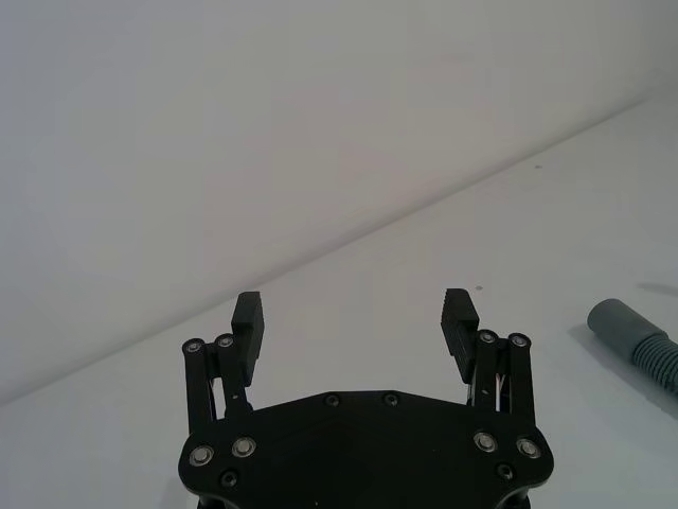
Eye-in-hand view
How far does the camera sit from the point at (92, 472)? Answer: 25.9 cm.
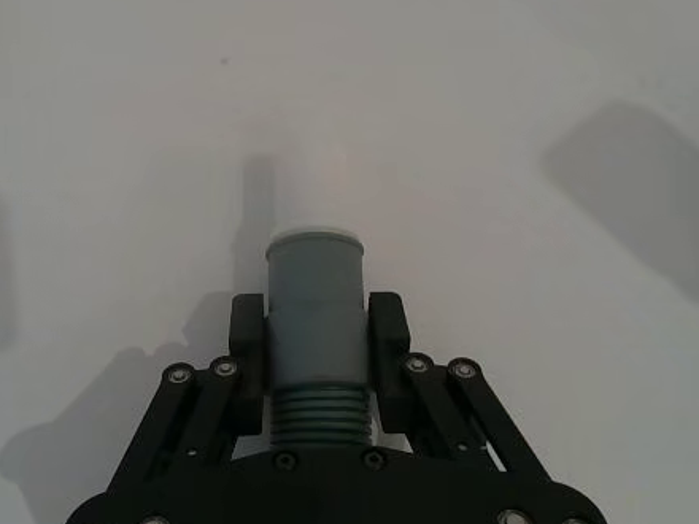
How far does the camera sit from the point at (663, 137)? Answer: 21.5 cm.
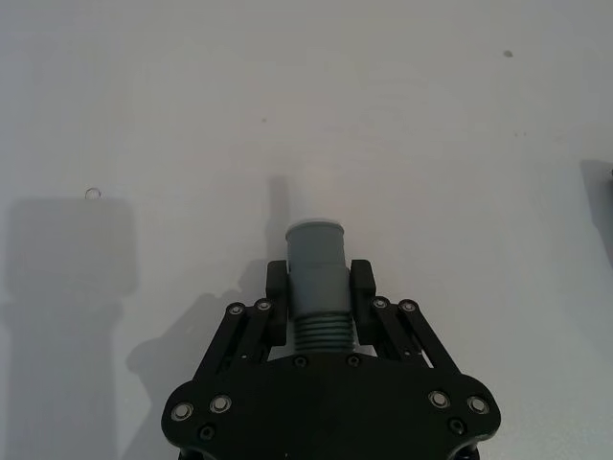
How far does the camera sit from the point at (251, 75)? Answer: 20.0 cm.
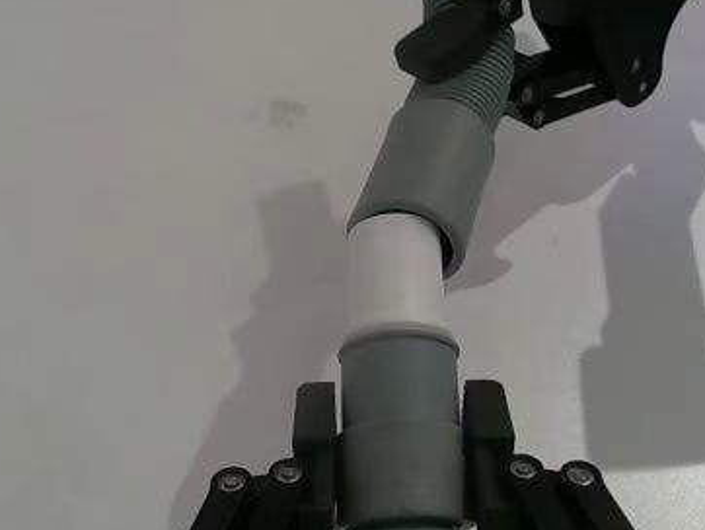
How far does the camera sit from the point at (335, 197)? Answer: 32.5 cm.
